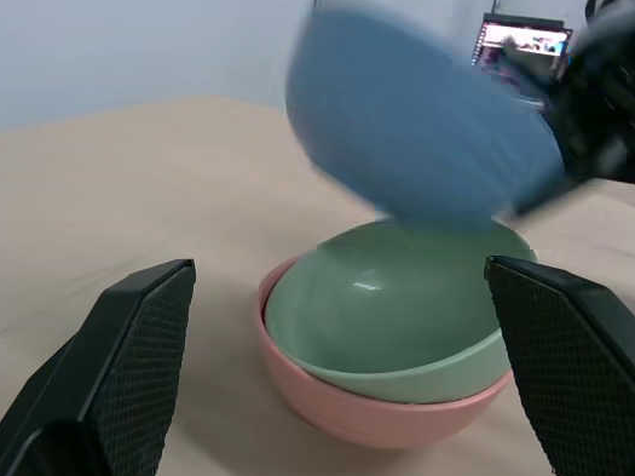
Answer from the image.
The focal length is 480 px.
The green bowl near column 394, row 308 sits 26.5 centimetres from the camera.
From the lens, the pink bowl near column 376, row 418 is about 18.8 centimetres away.
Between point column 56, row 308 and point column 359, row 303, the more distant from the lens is point column 56, row 308.
